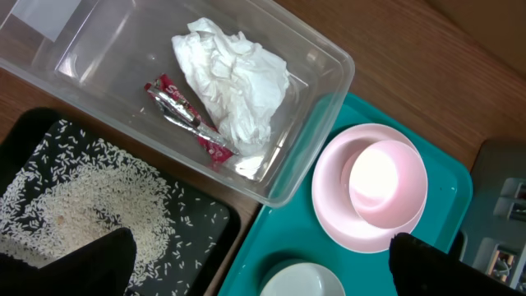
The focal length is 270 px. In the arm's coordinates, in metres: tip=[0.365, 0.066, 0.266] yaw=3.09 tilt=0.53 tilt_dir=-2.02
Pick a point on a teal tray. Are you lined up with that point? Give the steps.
Teal tray: pixel (288, 237)
Spot straight below the gripper: (224, 187)
Gap right in the picture ≈ 0.097 m
Gap up in the picture ≈ -0.083 m
Picture right, in the arm's axes = (cos(yaw), sin(yaw)) = (cos(3.09), sin(3.09)) = (-0.999, 0.052)
Picture up, in the arm's axes = (-sin(yaw), cos(yaw)) = (-0.052, -0.999)
Move = gap right · picture right + gap up · picture up = 0.097 · (-0.999, 0.052) + (-0.083) · (-0.052, -0.999) = (-0.093, 0.088) m
Goal = tip + move = (0.365, 0.066) + (-0.093, 0.088) = (0.272, 0.154) m
Distance to move = √((-0.093)² + 0.088²) = 0.128 m
Lined up (within 0.02 m)? 0.128 ≥ 0.02, so no
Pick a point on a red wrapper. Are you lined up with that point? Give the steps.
Red wrapper: pixel (219, 153)
Spot straight below the gripper: (224, 187)
Gap right in the picture ≈ -0.001 m
Gap up in the picture ≈ 0.034 m
Picture right, in the arm's axes = (cos(yaw), sin(yaw)) = (cos(3.09), sin(3.09)) = (-0.999, 0.052)
Picture up, in the arm's axes = (-sin(yaw), cos(yaw)) = (-0.052, -0.999)
Move = gap right · picture right + gap up · picture up = -0.001 · (-0.999, 0.052) + 0.034 · (-0.052, -0.999) = (-0.001, -0.034) m
Goal = tip + move = (0.365, 0.066) + (-0.001, -0.034) = (0.364, 0.032) m
Distance to move = √((-0.001)² + (-0.034)²) = 0.034 m
Lined up (within 0.02 m)? 0.034 ≥ 0.02, so no
